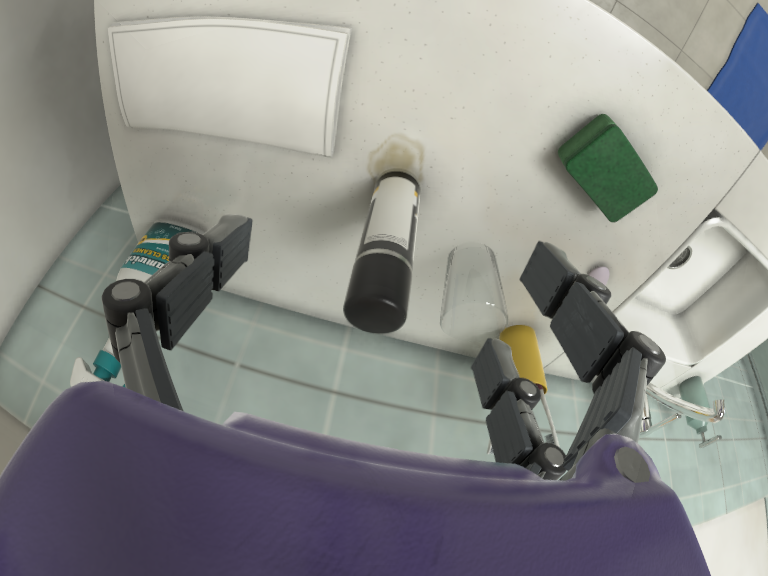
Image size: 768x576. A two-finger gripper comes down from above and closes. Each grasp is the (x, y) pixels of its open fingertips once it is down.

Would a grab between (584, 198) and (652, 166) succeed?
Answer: Yes

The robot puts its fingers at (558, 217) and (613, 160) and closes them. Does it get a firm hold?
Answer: No

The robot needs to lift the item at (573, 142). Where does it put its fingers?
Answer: [[574, 190], [638, 140]]

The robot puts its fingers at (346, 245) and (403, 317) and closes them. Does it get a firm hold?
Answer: Yes

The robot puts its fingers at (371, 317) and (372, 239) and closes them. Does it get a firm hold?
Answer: Yes

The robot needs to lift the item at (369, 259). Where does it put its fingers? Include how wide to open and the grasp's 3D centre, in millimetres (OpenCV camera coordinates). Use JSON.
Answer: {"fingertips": [[336, 276], [423, 292]], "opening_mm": 67, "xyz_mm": [-3, -3, 265]}

